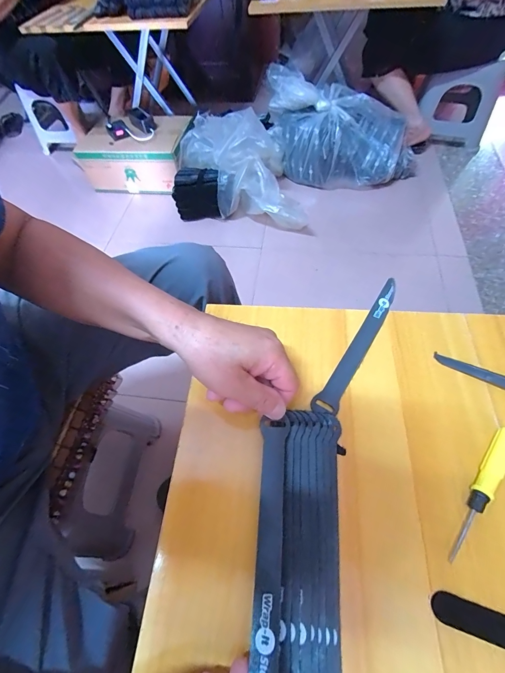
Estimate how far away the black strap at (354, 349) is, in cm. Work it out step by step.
Opposite edges: (390, 278), (325, 405)
Real size ≈ 15.8 cm
Size in pixels = sqrt((390 - 325)^2 + (405 - 278)^2) = 143 px
Focal length ≈ 310 px
Depth = focal length * real size / size in pixels = 310 * 15.8 / 143 = 34.3 cm
